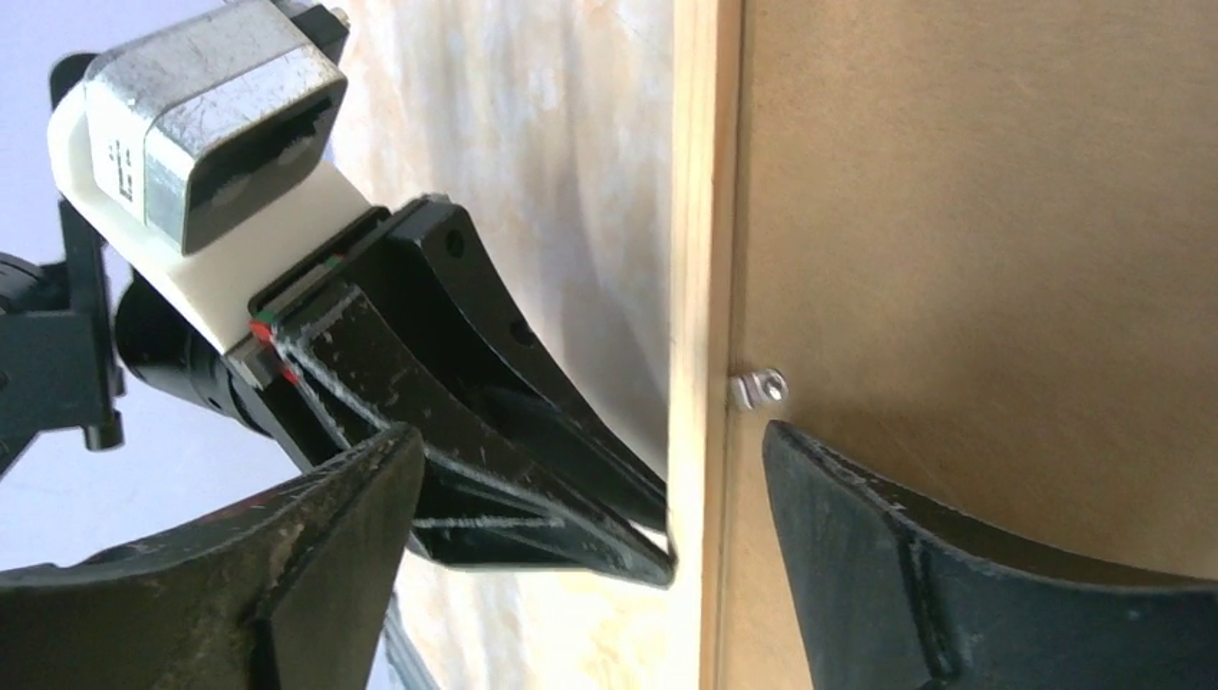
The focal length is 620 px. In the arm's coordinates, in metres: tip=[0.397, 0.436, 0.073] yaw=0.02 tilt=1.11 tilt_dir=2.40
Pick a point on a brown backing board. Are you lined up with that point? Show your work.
Brown backing board: at (974, 293)
Going straight down, the gripper lands at: (701, 409)
Offset right in the image ≈ 0.063 m
Offset up in the image ≈ 0.037 m
Image right, in the arm's axes = (cos(yaw), sin(yaw)) = (cos(0.02), sin(0.02)) = (1.000, 0.020)
Image up, in the arm's axes = (-sin(yaw), cos(yaw)) = (-0.020, 1.000)
Move = offset right × image right + offset up × image up = 0.063 × (1.000, 0.020) + 0.037 × (-0.020, 1.000) = (0.062, 0.038) m
Goal = tip + move = (0.397, 0.436) + (0.062, 0.038) = (0.459, 0.474) m
Length of the move = √(0.062² + 0.038²) = 0.073 m
Lined up (within 0.02 m)? 0.073 ≥ 0.02, so no
